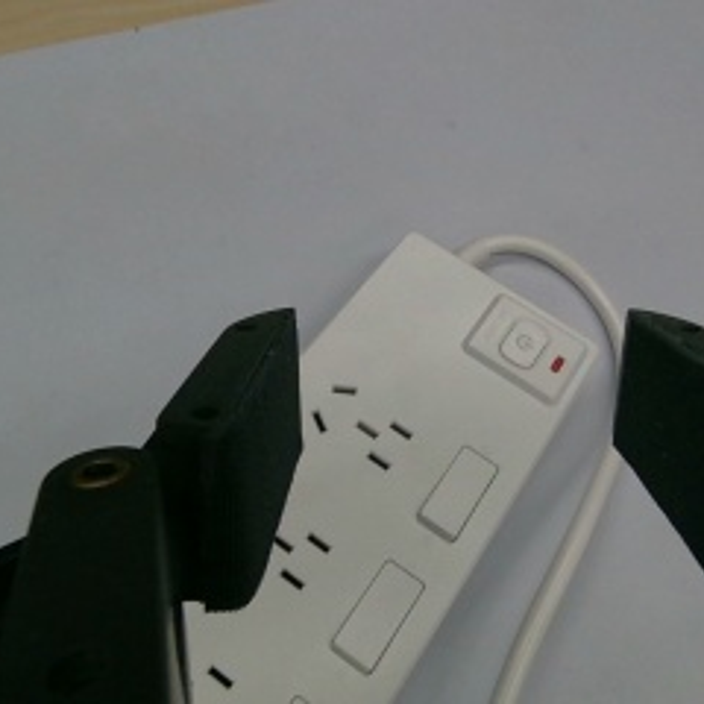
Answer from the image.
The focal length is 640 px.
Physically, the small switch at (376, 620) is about 1 inch in length.
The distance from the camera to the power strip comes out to 9 inches.
